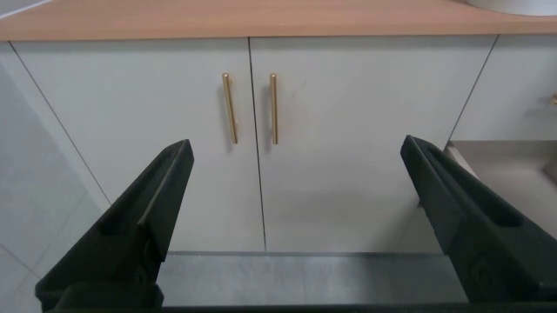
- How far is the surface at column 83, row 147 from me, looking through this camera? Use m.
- 0.572 m
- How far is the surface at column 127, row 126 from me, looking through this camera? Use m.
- 0.532 m
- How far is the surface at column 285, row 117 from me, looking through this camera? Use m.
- 0.511 m
